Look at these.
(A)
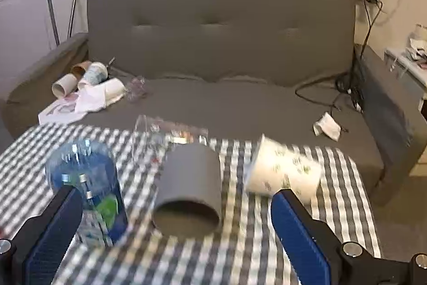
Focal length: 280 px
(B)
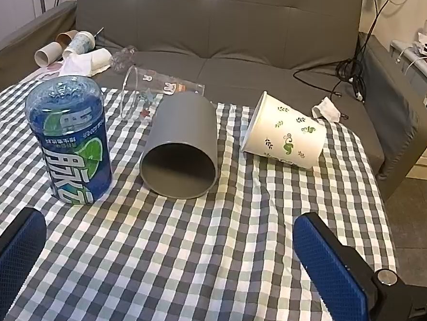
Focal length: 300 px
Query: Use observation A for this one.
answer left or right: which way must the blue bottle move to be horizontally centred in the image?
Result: Right
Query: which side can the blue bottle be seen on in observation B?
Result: Left
